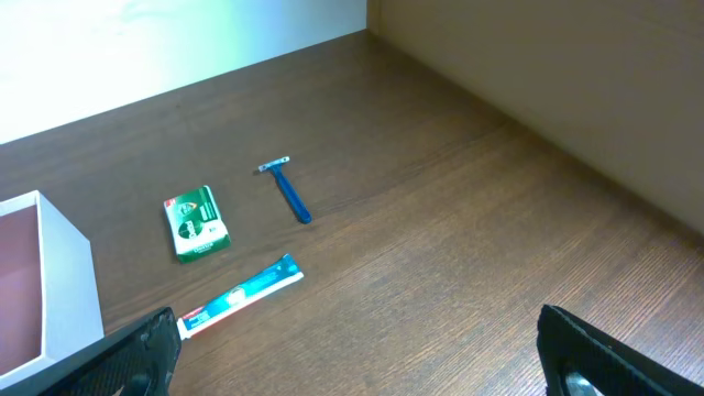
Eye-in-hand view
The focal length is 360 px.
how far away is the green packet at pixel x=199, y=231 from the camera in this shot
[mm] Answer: 402
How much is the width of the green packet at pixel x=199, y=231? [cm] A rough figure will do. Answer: 6
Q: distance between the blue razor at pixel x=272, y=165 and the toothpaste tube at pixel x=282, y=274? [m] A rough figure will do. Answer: 0.17
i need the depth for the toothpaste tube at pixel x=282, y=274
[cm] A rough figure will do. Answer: 38
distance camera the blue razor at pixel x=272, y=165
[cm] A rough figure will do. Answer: 50
